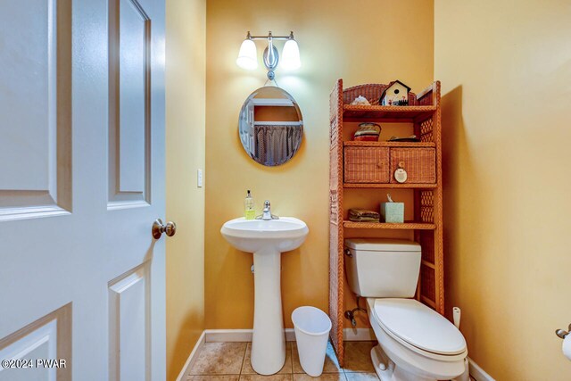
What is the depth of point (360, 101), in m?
1.42
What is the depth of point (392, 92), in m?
1.44
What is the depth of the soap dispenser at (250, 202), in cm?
151.6
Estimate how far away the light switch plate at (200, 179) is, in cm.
144.5
